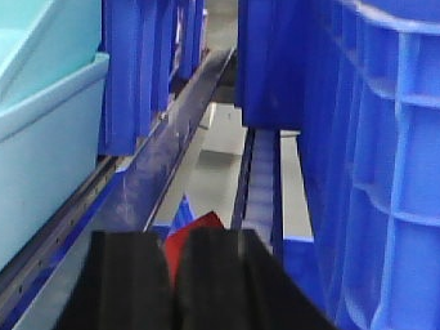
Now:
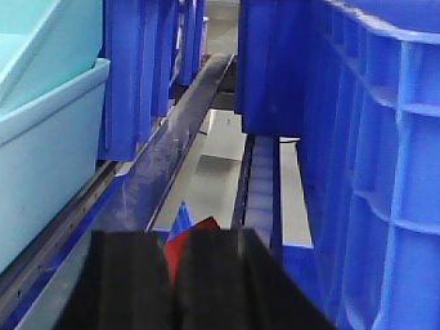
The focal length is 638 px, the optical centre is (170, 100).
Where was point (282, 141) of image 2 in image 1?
[283, 135]
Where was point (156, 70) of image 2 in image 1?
[155, 64]
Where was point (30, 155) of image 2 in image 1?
[29, 150]
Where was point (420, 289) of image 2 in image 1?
[420, 281]
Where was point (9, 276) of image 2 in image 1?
[10, 271]
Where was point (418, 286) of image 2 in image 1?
[418, 278]
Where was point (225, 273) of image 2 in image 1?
on the gripper
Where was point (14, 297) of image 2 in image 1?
[16, 292]
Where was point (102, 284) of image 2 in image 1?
on the gripper
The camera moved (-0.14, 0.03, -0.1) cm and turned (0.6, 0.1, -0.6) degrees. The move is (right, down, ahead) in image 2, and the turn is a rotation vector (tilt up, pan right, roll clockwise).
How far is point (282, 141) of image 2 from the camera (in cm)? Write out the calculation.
Match in image 1: (283, 135)
Lens distortion: small
Without the rotation = (283, 135) rotated by (-0.6, -0.1, 0.6) degrees = (282, 143)
Disparity in y = 143 − 141 = 2 px, too small to triangulate
Depth ≈ 71.1 cm
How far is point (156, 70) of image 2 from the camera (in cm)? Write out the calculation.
Match in image 1: (155, 64)
Lens distortion: small
Without the rotation = (155, 64) rotated by (-0.6, -0.1, 0.6) degrees = (154, 71)
Disparity in x = 154 − 156 = -2 px, too small to triangulate
Depth ≈ 65.7 cm
